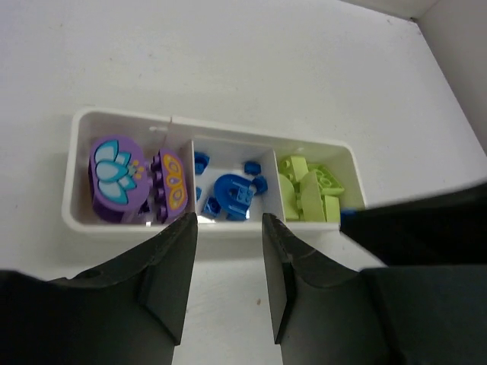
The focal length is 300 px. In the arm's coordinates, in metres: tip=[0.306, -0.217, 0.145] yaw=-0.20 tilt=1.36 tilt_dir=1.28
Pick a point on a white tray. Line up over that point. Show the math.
White tray: at (229, 144)
Going straight down, the gripper lands at: (177, 268)
Error right in the image ≈ 0.030 m
Error up in the image ≈ 0.112 m
Image right, in the arm's axes = (cos(yaw), sin(yaw)) = (cos(-0.20), sin(-0.20)) = (0.980, -0.199)
Image up, in the arm's axes = (-sin(yaw), cos(yaw)) = (0.199, 0.980)
Move = error right * image right + error up * image up = 0.030 * (0.980, -0.199) + 0.112 * (0.199, 0.980) = (0.052, 0.104) m
New position = tip + move = (0.306, -0.217) + (0.052, 0.104) = (0.358, -0.113) m
Distance to move = sqrt(0.052^2 + 0.104^2) = 0.116 m
Lined up before the move (within 0.02 m)? 0.116 >= 0.02, so no
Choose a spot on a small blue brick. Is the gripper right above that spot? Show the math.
Small blue brick: at (259, 182)
Going straight down, the gripper lands at: (177, 268)
Error right in the image ≈ 0.074 m
Error up in the image ≈ 0.092 m
Image right, in the arm's axes = (cos(yaw), sin(yaw)) = (cos(-0.20), sin(-0.20)) = (0.980, -0.199)
Image up, in the arm's axes = (-sin(yaw), cos(yaw)) = (0.199, 0.980)
Move = error right * image right + error up * image up = 0.074 * (0.980, -0.199) + 0.092 * (0.199, 0.980) = (0.091, 0.075) m
New position = tip + move = (0.306, -0.217) + (0.091, 0.075) = (0.397, -0.142) m
Distance to move = sqrt(0.091^2 + 0.075^2) = 0.118 m
Lined up (within 0.02 m)? 0.118 >= 0.02, so no
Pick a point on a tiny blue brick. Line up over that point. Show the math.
Tiny blue brick: at (251, 167)
Going straight down, the gripper lands at: (177, 268)
Error right in the image ≈ 0.067 m
Error up in the image ≈ 0.109 m
Image right, in the arm's axes = (cos(yaw), sin(yaw)) = (cos(-0.20), sin(-0.20)) = (0.980, -0.199)
Image up, in the arm's axes = (-sin(yaw), cos(yaw)) = (0.199, 0.980)
Move = error right * image right + error up * image up = 0.067 * (0.980, -0.199) + 0.109 * (0.199, 0.980) = (0.087, 0.093) m
New position = tip + move = (0.306, -0.217) + (0.087, 0.093) = (0.393, -0.124) m
Distance to move = sqrt(0.087^2 + 0.093^2) = 0.127 m
Lined up before the move (within 0.02 m)? 0.127 >= 0.02, so no
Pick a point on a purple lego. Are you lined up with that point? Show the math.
Purple lego: at (119, 182)
Going straight down, the gripper lands at: (177, 268)
Error right in the image ≈ -0.059 m
Error up in the image ≈ 0.046 m
Image right, in the arm's axes = (cos(yaw), sin(yaw)) = (cos(-0.20), sin(-0.20)) = (0.980, -0.199)
Image up, in the arm's axes = (-sin(yaw), cos(yaw)) = (0.199, 0.980)
Move = error right * image right + error up * image up = -0.059 * (0.980, -0.199) + 0.046 * (0.199, 0.980) = (-0.049, 0.057) m
New position = tip + move = (0.306, -0.217) + (-0.049, 0.057) = (0.257, -0.160) m
Distance to move = sqrt((-0.049)^2 + 0.057^2) = 0.075 m
Lined up (within 0.02 m)? 0.075 >= 0.02, so no
